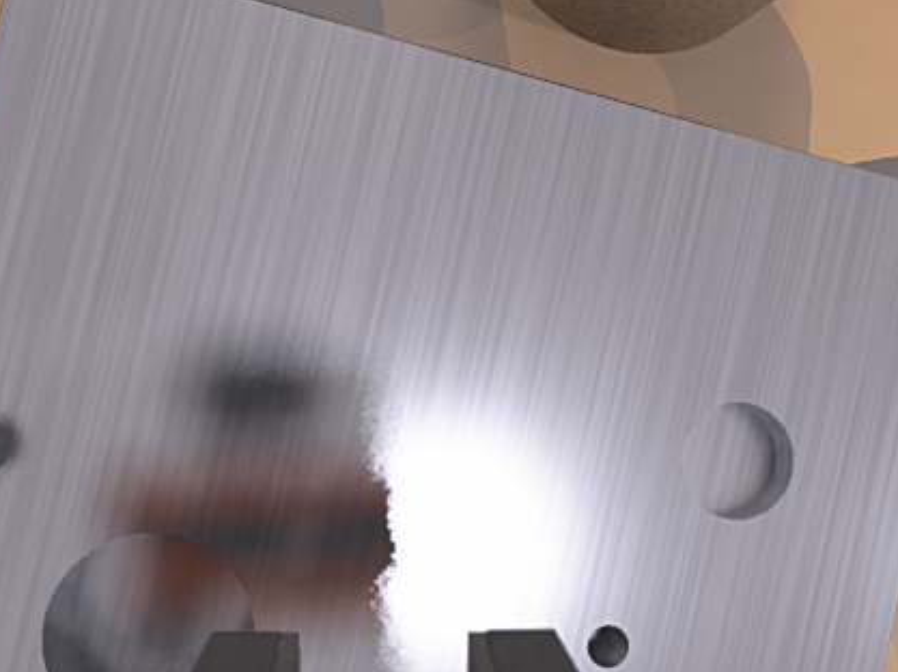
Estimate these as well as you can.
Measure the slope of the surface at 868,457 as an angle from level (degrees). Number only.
0
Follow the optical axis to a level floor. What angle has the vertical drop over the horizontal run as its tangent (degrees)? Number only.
79
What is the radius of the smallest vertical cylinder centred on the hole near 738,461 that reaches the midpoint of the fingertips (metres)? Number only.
0.08
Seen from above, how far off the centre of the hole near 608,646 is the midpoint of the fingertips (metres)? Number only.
0.05
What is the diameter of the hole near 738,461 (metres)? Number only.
0.02
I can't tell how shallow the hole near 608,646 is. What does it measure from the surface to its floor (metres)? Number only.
0.01
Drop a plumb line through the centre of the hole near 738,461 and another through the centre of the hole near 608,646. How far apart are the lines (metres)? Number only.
0.04
